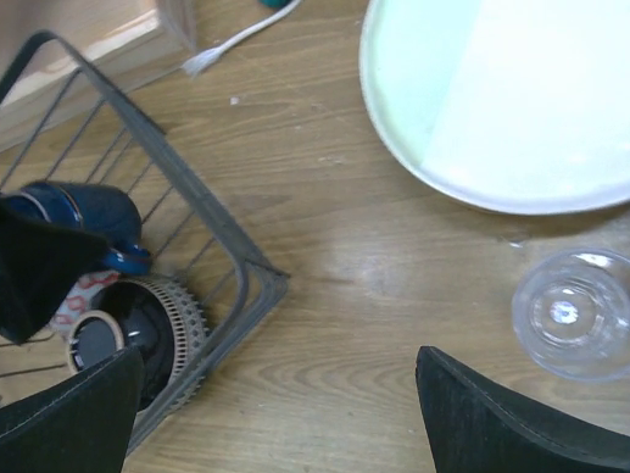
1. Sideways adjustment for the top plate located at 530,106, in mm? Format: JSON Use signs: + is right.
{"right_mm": 133}
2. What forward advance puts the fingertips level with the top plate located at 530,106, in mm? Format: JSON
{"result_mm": 159}
